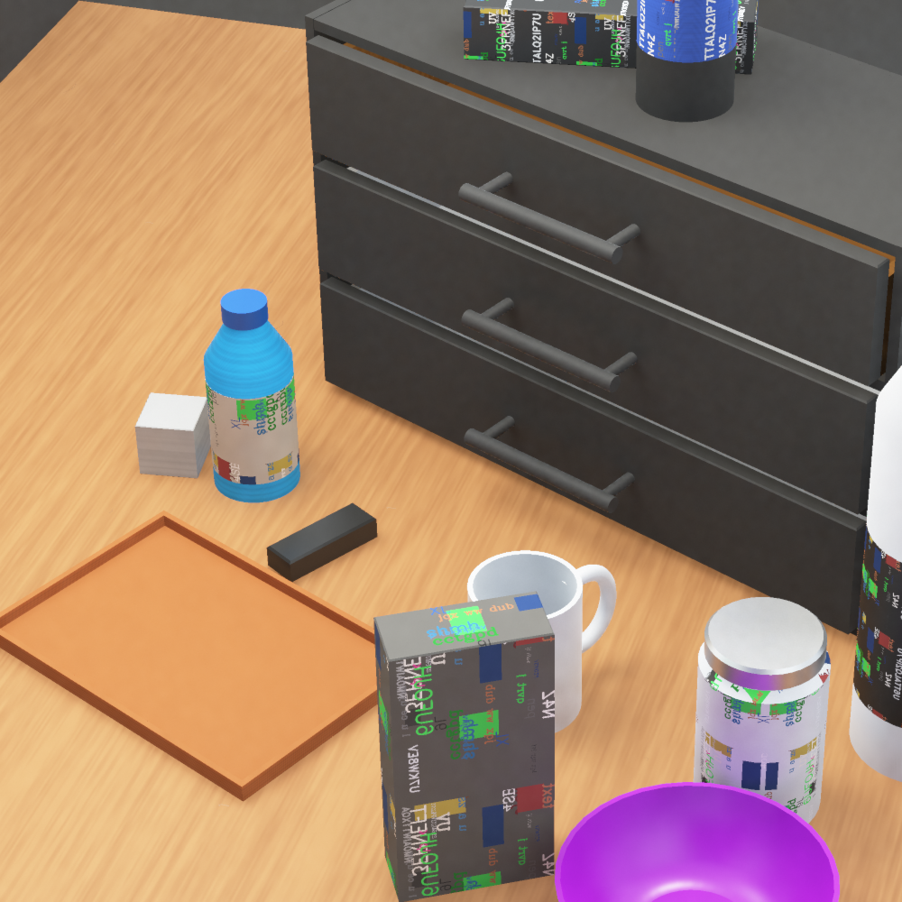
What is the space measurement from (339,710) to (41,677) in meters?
0.191

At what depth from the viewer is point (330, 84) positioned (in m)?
1.772

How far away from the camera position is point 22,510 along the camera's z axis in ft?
5.968

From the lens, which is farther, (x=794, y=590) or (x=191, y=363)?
(x=191, y=363)

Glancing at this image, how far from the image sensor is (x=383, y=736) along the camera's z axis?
147.2 cm

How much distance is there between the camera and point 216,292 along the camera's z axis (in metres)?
2.036

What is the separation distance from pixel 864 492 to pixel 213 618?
16.24 inches

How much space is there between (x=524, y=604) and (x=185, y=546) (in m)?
0.393

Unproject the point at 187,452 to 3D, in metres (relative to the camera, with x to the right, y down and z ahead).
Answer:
(-0.176, 0.001, 1.832)

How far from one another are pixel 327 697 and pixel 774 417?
1.038ft

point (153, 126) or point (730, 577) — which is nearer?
point (730, 577)

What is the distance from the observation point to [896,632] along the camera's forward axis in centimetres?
152.8

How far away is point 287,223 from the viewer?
211.7 centimetres

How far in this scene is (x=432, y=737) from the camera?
1.449 metres

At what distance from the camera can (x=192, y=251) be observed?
82.12 inches

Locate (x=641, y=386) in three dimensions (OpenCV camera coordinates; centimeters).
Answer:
(11.9, -4.0, 170.3)

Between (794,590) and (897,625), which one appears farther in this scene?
(794,590)
